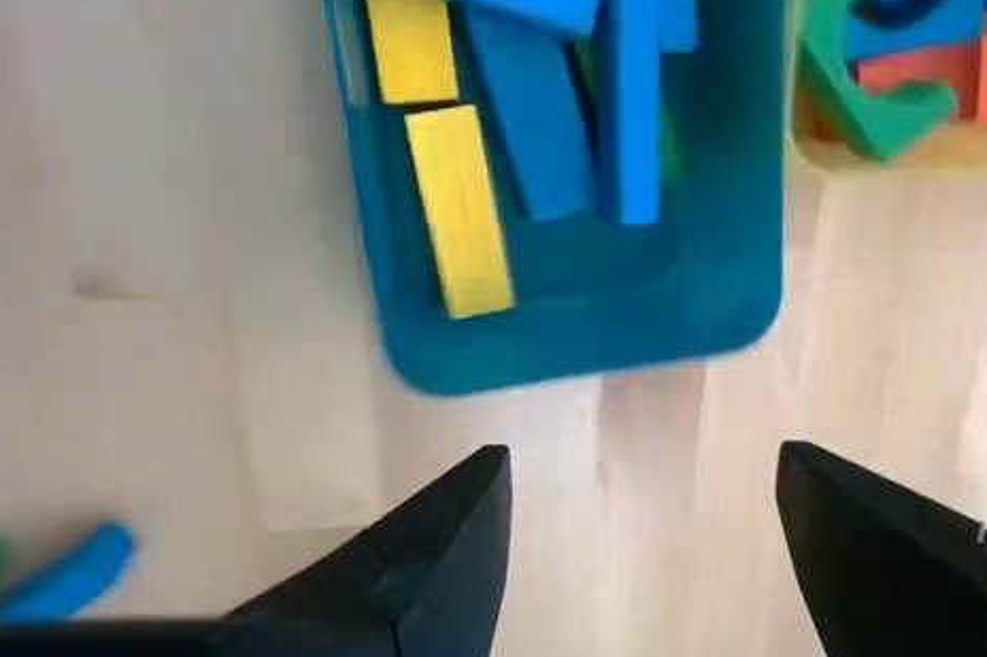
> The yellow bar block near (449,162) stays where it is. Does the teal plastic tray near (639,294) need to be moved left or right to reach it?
left
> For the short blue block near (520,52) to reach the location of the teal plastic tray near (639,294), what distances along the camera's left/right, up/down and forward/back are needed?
right: 43 mm, down: 75 mm, forward: 40 mm
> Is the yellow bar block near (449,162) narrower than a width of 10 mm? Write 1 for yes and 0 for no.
0
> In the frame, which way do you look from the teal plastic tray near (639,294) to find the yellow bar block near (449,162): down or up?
up
